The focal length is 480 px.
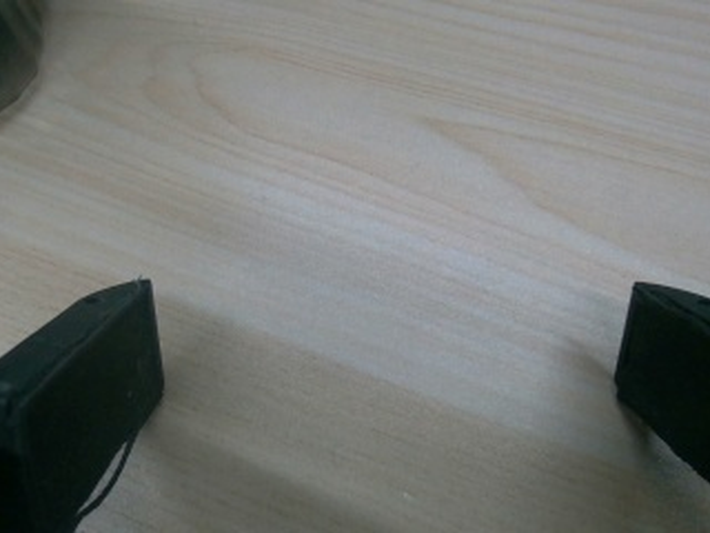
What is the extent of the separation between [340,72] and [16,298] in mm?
101

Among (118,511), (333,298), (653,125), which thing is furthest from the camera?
(653,125)

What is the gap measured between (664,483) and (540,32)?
0.415 feet

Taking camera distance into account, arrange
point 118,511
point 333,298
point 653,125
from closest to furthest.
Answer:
1. point 118,511
2. point 333,298
3. point 653,125

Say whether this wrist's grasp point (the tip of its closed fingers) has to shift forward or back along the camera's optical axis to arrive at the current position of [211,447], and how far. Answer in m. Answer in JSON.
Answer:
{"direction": "back", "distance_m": 0.021}

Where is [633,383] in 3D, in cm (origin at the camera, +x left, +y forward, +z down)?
(-5.1, 8.8, 2.1)

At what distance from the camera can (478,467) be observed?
0.091 metres

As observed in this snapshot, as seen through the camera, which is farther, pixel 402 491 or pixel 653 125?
pixel 653 125

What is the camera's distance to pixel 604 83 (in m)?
0.139

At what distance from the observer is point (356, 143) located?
12.7 cm

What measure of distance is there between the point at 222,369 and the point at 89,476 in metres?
0.037

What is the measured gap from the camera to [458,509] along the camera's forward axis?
0.088 meters

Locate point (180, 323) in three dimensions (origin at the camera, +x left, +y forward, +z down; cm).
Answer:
(3.8, 10.3, 1.2)

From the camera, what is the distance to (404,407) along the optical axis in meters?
0.096

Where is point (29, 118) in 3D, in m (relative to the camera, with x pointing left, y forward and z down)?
(0.089, 0.129, -0.040)

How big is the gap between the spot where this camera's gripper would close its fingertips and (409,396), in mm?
25

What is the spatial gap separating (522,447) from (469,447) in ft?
0.034

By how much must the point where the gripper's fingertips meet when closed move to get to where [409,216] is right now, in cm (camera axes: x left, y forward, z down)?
(-0.7, 0.4, -1.8)

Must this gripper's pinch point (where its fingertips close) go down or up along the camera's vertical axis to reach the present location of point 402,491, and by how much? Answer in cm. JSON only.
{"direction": "down", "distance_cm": 3.5}

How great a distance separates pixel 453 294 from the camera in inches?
4.23

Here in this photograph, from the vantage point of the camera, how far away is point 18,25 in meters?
0.134

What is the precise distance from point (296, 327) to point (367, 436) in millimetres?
27

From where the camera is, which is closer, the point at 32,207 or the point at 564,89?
the point at 32,207

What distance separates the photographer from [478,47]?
145 millimetres

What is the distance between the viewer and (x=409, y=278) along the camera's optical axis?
0.109 m

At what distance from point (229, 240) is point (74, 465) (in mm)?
61

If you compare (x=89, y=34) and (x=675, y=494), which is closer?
(x=675, y=494)
